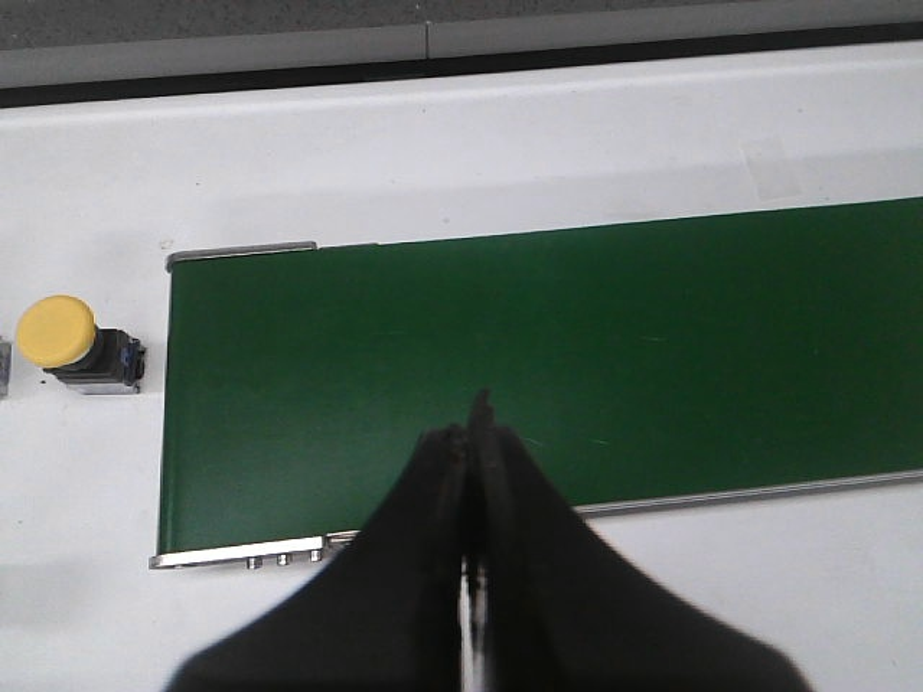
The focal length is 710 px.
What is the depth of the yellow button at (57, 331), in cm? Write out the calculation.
Actual span ≈ 3.6 cm
Endpoints: (18, 331), (94, 331)
Span in pixels = 94 - 18 = 76 px
Distance from the camera = focal length × actual span / span in pixels = 710 × 3.6 / 76 = 33.6 cm
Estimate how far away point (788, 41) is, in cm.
53.2
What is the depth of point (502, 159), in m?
0.49
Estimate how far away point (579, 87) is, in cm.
51.2
